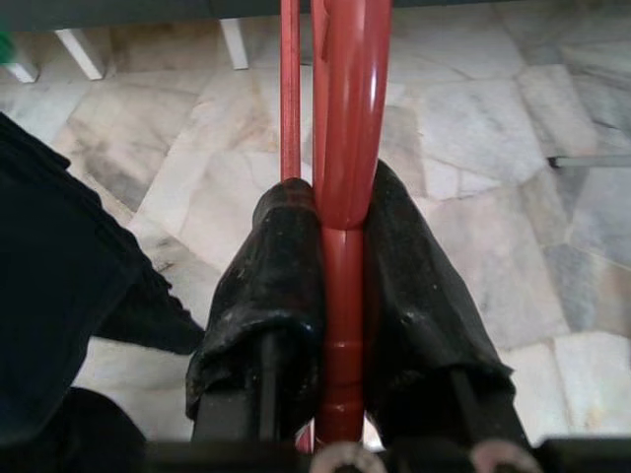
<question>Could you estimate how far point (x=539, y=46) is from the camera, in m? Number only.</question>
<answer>1.024</answer>
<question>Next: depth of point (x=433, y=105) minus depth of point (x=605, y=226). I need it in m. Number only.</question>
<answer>0.169</answer>
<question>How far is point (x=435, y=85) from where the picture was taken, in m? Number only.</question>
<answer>0.998</answer>
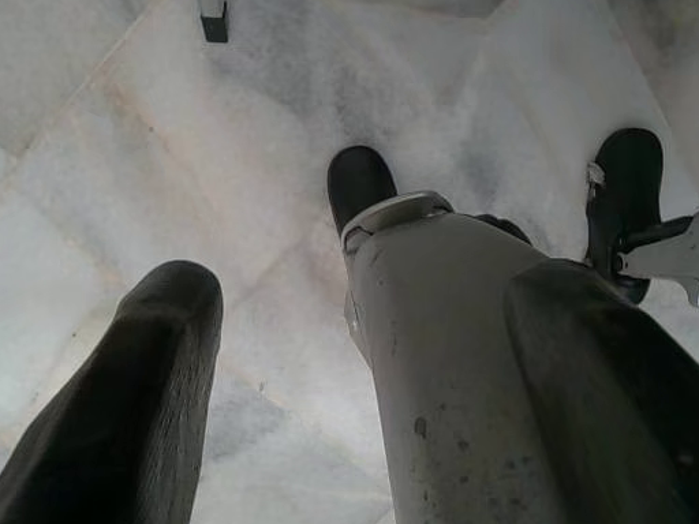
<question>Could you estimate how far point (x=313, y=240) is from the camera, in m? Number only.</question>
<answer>0.587</answer>
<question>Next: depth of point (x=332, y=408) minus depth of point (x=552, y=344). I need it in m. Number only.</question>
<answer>0.545</answer>
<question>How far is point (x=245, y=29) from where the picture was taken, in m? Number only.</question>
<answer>0.533</answer>
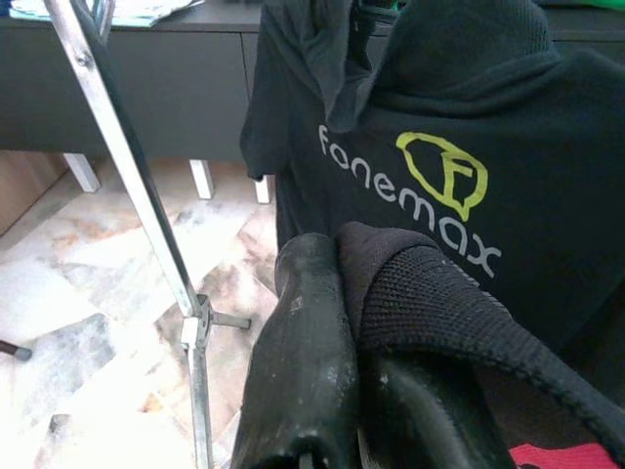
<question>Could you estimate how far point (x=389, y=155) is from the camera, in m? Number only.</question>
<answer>0.290</answer>
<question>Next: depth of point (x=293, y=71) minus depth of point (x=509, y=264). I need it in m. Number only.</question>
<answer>0.089</answer>
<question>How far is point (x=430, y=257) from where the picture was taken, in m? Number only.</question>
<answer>0.068</answer>
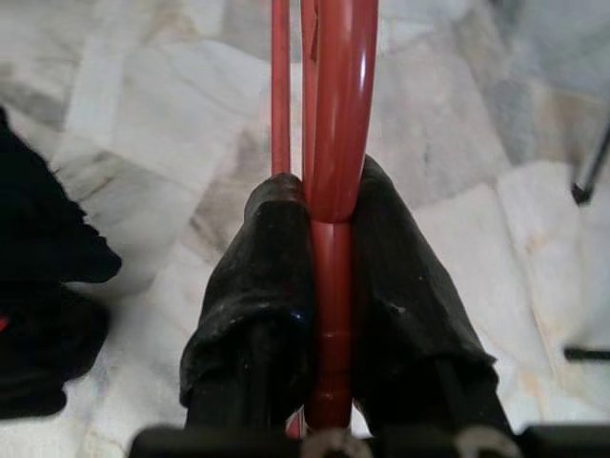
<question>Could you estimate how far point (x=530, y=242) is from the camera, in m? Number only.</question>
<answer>0.652</answer>
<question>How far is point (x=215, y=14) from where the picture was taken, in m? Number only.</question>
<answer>0.856</answer>
